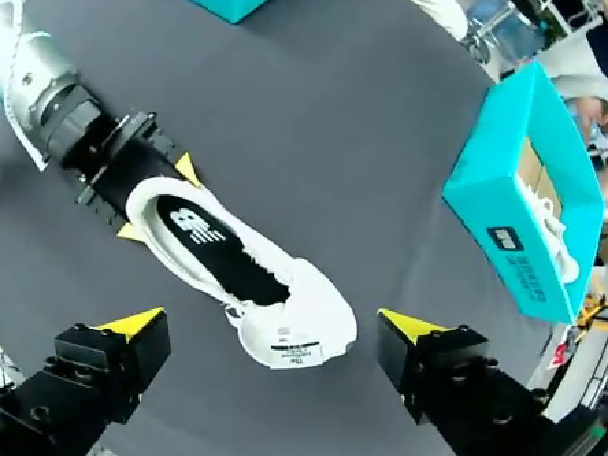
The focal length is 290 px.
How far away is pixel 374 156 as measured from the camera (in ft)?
1.250

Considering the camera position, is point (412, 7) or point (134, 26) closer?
point (134, 26)

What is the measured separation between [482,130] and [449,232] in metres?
0.179

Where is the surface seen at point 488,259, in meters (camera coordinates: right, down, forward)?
(0.328, 0.060, 0.434)

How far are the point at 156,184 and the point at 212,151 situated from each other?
0.406 feet

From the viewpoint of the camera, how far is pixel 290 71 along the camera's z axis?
356 millimetres

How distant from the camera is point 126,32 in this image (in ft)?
0.978

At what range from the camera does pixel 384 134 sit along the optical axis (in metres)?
0.386

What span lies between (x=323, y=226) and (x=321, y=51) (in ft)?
0.843

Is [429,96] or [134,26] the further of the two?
[429,96]

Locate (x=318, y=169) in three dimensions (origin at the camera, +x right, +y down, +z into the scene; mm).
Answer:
(19, -75, 362)

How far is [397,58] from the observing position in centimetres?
39.8

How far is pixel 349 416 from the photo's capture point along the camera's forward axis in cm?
37.3

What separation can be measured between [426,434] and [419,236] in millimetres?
394

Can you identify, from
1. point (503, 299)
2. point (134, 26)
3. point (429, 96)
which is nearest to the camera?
point (134, 26)

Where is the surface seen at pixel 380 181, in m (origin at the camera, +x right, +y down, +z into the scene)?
(0.105, -0.062, 0.382)

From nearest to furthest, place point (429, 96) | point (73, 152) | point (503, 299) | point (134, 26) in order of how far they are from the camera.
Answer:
point (73, 152) < point (134, 26) < point (429, 96) < point (503, 299)

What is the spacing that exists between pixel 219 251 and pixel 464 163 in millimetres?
371

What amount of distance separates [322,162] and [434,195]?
0.184 m

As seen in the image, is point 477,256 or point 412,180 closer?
point 412,180

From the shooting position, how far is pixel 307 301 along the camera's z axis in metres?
0.281

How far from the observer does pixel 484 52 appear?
1439mm

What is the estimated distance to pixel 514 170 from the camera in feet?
0.893
